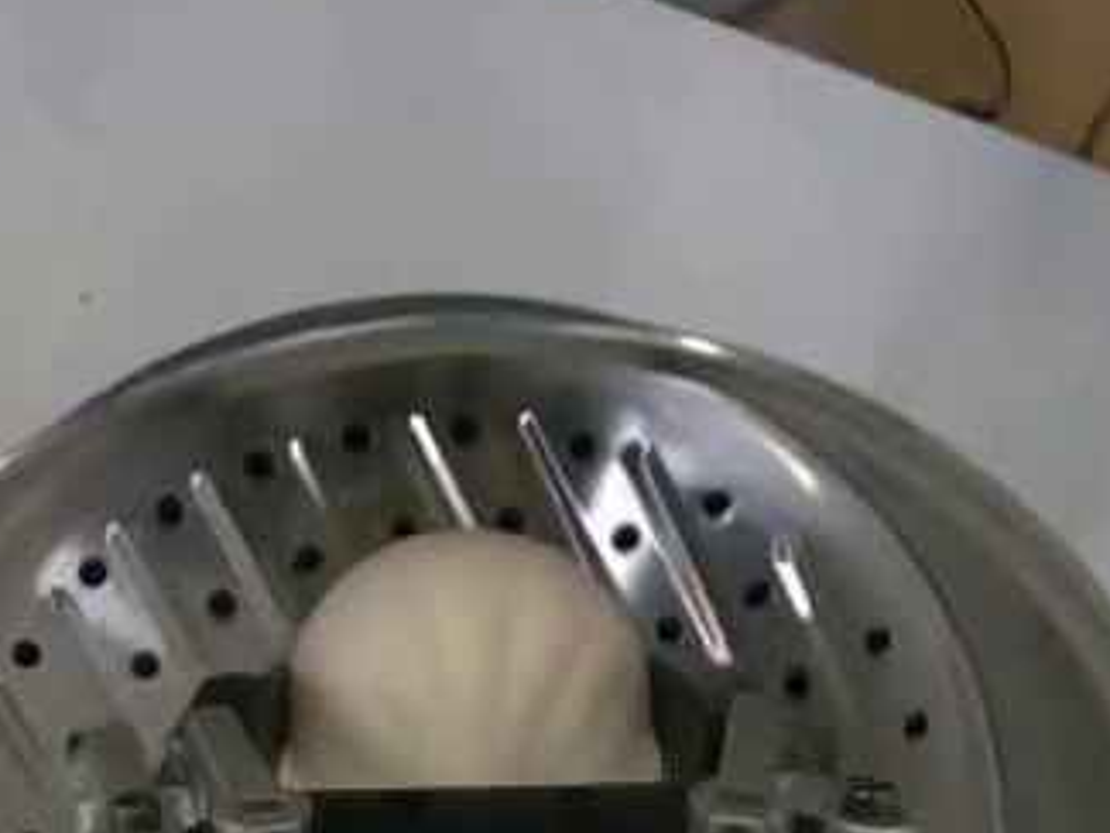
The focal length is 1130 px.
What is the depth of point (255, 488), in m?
0.258
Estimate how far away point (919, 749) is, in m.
0.277
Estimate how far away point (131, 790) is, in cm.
15.4
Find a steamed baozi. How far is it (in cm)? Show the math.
Pixel: (464, 663)
Opposite edges: (292, 658), (645, 658)
Apparent size = 645 − 292 = 353 px
Real size ≈ 7.4 cm
Depth = focal length × real size ÷ apparent size = 1130 × 7.4 ÷ 353 = 23.7 cm
